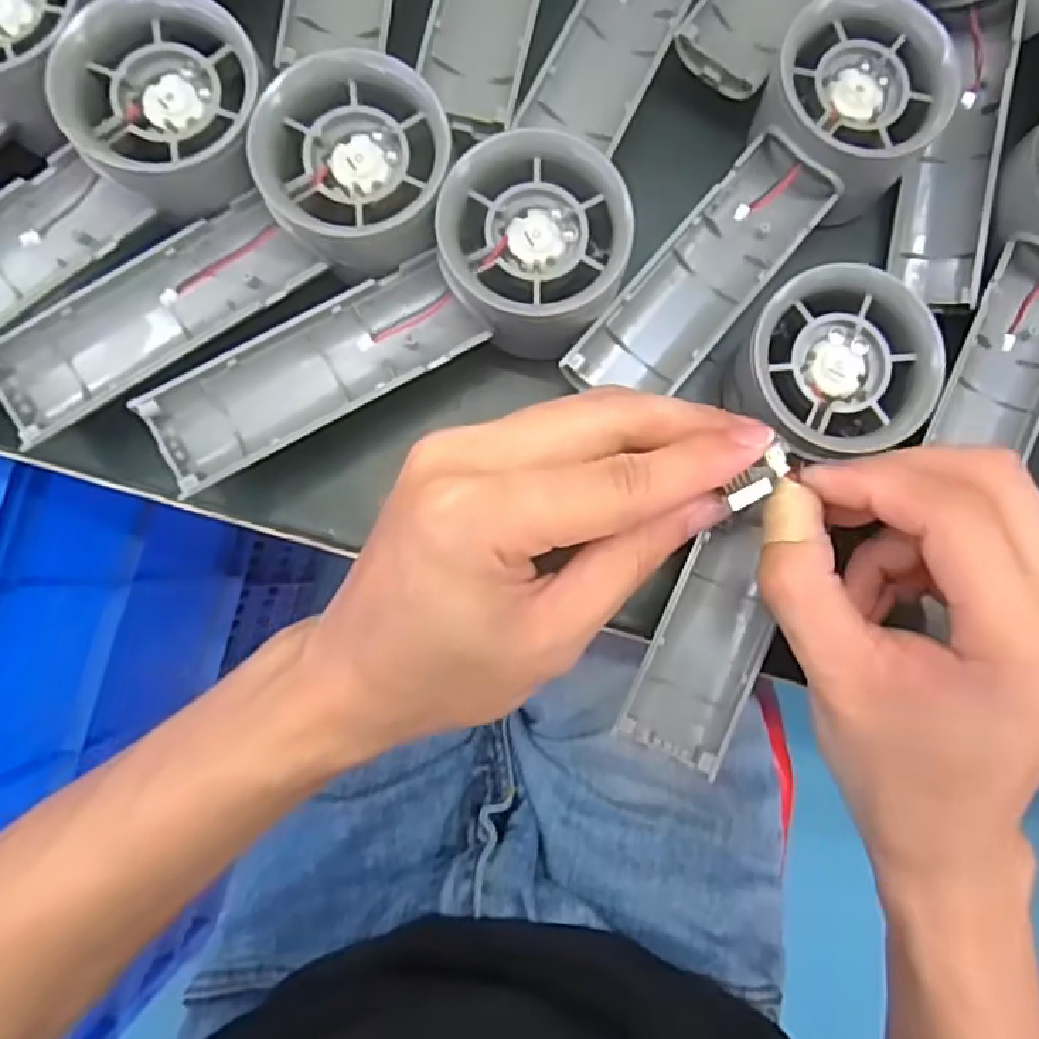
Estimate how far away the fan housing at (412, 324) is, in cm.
24.5
